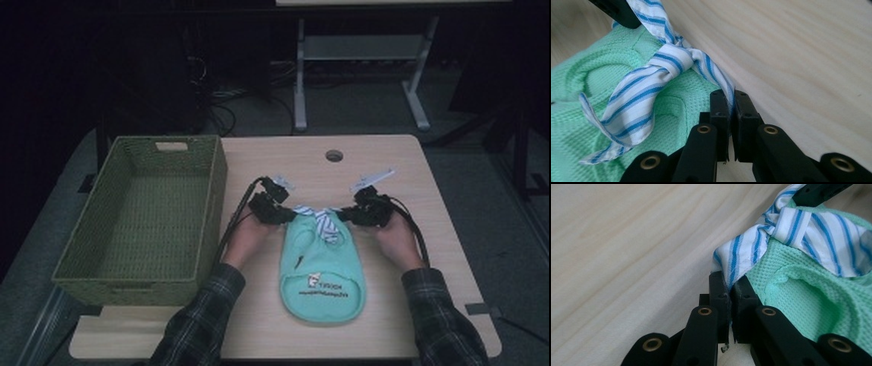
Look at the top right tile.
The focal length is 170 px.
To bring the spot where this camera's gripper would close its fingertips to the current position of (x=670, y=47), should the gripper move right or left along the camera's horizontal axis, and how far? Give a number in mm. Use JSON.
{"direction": "left", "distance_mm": 32}

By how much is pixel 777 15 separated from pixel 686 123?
148 millimetres

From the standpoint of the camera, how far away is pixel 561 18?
0.630 ft

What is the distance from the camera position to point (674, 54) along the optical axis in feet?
0.30

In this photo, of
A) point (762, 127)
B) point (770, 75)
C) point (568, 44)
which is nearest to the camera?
point (762, 127)

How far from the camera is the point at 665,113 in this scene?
0.354ft

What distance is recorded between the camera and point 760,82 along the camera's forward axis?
13.9cm

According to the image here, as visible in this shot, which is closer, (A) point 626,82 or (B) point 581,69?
(A) point 626,82

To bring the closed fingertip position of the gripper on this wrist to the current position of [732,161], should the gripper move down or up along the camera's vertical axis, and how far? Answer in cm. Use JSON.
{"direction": "down", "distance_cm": 3.7}

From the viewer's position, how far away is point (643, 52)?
0.12 metres

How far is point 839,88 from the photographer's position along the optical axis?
5.20 inches

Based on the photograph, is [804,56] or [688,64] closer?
[688,64]

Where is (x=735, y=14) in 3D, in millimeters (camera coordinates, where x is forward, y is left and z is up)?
(176, -26, 82)

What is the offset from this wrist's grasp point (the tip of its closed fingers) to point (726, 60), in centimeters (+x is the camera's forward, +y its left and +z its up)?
(3.8, -0.6, 3.4)

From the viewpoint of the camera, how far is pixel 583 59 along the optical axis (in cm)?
13.0

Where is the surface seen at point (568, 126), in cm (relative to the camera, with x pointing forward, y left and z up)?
(9.5, 8.3, -2.0)

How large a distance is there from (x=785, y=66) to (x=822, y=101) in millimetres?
40

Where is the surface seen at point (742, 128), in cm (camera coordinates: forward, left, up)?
(7.3, -1.4, -1.7)

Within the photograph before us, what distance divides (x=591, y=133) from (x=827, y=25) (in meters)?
0.21

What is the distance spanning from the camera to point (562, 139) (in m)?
0.09

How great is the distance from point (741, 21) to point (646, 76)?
0.12 meters

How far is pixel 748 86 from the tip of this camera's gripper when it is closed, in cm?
3.6

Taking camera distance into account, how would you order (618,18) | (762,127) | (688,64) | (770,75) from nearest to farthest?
(762,127)
(688,64)
(618,18)
(770,75)

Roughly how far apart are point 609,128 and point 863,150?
0.531 feet

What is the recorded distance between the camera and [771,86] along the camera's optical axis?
0.14 metres
